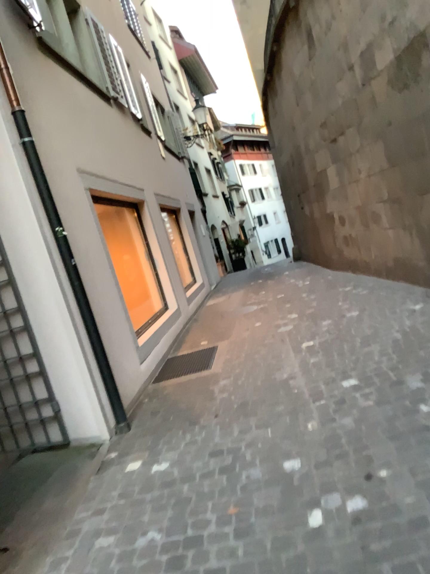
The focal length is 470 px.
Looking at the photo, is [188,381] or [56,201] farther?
[188,381]

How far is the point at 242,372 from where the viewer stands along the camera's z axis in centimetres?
438

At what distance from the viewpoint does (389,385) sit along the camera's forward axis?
3.11m

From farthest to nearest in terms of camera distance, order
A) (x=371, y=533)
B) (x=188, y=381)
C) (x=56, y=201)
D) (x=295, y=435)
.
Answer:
(x=188, y=381), (x=56, y=201), (x=295, y=435), (x=371, y=533)

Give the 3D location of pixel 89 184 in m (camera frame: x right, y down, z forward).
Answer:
(-1.28, -1.00, 4.87)

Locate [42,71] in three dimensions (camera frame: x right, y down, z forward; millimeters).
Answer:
(-1604, -1954, 4426)

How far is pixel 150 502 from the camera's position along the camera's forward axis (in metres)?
2.53

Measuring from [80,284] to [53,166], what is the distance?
1.09m

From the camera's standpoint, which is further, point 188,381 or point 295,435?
point 188,381

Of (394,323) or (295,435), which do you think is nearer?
(295,435)

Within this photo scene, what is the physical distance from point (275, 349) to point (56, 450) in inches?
88.4

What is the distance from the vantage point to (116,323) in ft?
14.7

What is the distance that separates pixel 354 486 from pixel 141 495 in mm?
1162

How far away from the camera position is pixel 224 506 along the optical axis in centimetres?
231

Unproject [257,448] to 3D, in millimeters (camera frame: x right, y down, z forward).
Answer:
(260, 997, 2814)

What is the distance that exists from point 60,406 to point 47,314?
724 millimetres

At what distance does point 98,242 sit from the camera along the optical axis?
453 centimetres

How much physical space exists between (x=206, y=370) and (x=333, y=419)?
208cm

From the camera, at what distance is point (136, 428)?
3.69m

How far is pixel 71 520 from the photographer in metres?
2.57

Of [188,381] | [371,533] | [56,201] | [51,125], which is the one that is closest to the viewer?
[371,533]

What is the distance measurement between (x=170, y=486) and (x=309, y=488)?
2.63ft

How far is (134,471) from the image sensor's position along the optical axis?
295 centimetres
